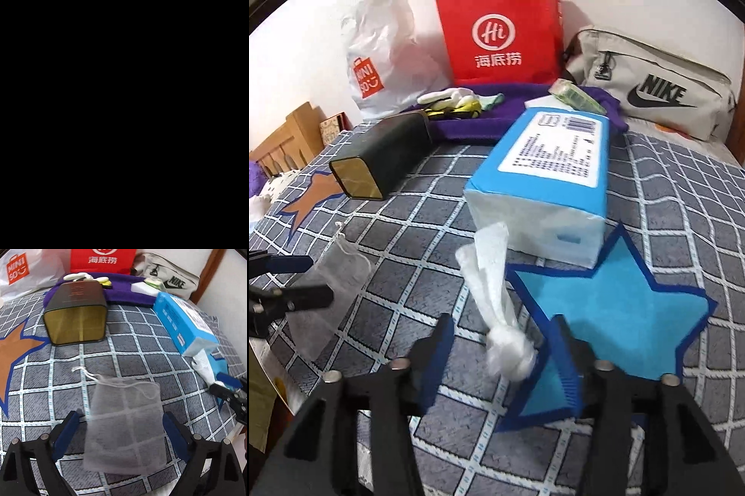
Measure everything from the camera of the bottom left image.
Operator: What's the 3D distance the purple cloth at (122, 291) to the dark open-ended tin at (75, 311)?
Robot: The direct distance between the purple cloth at (122, 291) and the dark open-ended tin at (75, 311) works out to 15.5 centimeters.
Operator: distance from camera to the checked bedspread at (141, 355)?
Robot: The z-distance from the camera to the checked bedspread at (141, 355) is 17.0 centimeters.
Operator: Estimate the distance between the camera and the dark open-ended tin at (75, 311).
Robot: The depth of the dark open-ended tin at (75, 311) is 11.3 centimeters.
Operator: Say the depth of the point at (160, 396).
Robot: The z-distance from the camera to the point at (160, 396) is 14.3 centimeters.
